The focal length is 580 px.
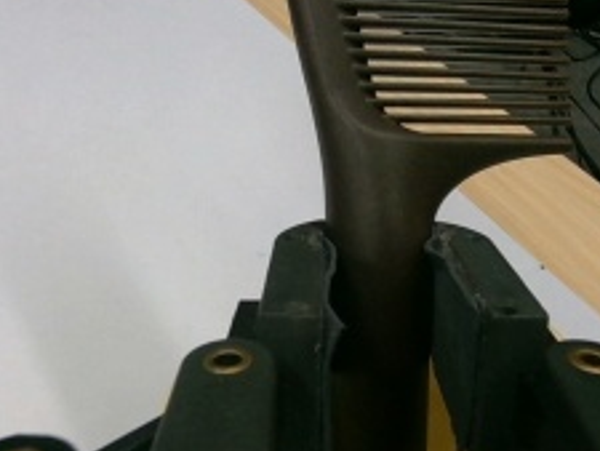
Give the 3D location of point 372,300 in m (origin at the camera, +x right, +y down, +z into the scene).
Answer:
(0.012, 0.012, 0.096)

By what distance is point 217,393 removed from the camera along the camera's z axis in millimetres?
65

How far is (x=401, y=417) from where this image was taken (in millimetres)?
97

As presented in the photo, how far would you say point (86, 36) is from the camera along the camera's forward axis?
38.0cm

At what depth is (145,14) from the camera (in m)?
0.399

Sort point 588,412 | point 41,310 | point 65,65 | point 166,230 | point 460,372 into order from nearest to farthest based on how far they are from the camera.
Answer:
point 588,412
point 460,372
point 41,310
point 166,230
point 65,65

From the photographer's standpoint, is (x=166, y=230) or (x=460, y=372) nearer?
(x=460, y=372)

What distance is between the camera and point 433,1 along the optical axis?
10.5cm

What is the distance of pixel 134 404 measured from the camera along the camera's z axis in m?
0.222

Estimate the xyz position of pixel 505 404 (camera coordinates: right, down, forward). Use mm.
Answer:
(27, 24, 75)

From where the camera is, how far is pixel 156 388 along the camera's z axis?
0.226 meters

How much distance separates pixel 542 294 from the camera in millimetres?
260

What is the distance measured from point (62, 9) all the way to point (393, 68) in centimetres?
36.4

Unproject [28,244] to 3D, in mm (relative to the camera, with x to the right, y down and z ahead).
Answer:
(-124, 9, 270)

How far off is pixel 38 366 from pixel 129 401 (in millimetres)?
40

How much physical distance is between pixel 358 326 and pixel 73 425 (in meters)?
0.162

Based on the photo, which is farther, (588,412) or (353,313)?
(353,313)

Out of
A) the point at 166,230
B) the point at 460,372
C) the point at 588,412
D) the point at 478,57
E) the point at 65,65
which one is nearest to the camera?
the point at 588,412

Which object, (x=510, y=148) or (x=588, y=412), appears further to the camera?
(x=510, y=148)

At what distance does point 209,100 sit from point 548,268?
21.1 centimetres

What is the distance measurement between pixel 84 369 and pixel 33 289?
0.156 feet

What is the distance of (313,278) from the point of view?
8.6 centimetres

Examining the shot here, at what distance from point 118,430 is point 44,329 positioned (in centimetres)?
5.7
